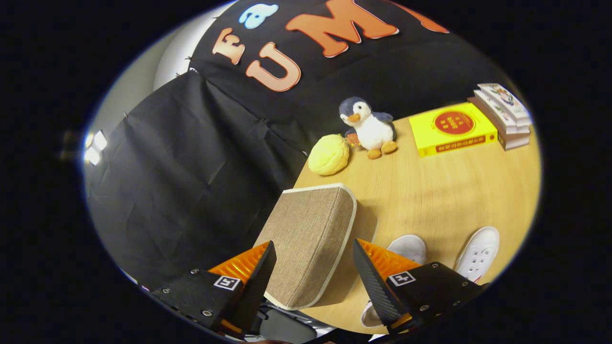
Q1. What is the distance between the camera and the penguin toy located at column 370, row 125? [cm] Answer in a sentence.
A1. The penguin toy located at column 370, row 125 is at a depth of 44.6cm.

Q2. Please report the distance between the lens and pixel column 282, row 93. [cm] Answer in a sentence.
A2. From where the picture was taken, pixel column 282, row 93 is about 80.0cm away.

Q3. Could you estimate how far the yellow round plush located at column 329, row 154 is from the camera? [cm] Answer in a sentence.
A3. Looking through the camera, the yellow round plush located at column 329, row 154 is about 53.9cm away.

